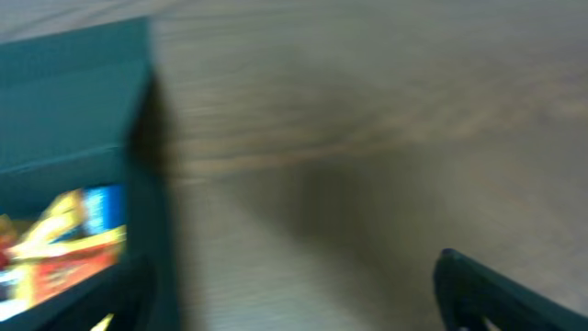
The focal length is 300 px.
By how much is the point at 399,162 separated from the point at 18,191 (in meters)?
0.329

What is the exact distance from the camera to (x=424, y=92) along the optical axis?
332 millimetres

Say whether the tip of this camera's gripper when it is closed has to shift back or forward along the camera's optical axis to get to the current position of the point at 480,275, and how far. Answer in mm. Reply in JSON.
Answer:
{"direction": "back", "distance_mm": 20}

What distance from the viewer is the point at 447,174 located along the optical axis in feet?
0.959

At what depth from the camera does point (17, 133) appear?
0.906 ft

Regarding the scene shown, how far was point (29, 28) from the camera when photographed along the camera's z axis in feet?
1.261

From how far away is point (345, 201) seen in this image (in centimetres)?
28.3

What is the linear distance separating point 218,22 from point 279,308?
34.3cm

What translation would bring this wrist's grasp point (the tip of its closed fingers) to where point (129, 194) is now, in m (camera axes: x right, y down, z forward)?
(-0.119, -0.013, 0.123)

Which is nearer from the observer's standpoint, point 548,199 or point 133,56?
point 548,199

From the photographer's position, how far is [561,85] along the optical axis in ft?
1.091

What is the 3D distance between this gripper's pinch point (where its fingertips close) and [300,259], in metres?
0.175

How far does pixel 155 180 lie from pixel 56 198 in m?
0.076

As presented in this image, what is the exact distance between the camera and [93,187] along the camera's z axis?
0.806 ft

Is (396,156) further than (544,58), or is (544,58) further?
(544,58)

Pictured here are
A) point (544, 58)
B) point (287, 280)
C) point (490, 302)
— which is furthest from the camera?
point (544, 58)

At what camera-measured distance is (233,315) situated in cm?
24.6

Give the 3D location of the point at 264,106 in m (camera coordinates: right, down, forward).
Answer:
(-0.030, -0.064, 0.329)

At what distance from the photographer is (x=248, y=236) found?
10.68 inches

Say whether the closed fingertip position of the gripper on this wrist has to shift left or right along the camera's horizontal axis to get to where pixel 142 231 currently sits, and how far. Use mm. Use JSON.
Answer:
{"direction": "left", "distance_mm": 112}

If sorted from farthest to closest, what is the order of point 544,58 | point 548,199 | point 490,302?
point 544,58 > point 548,199 > point 490,302

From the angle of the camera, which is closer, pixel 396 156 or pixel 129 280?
pixel 129 280

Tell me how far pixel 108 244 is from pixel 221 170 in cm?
11.7

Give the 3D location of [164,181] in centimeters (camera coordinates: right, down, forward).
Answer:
(-12.5, 1.7, 29.5)

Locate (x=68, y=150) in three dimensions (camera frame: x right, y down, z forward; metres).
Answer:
(-0.169, -0.010, 0.224)

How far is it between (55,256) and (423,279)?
11.14 inches

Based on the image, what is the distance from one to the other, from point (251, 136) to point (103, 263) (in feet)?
0.561
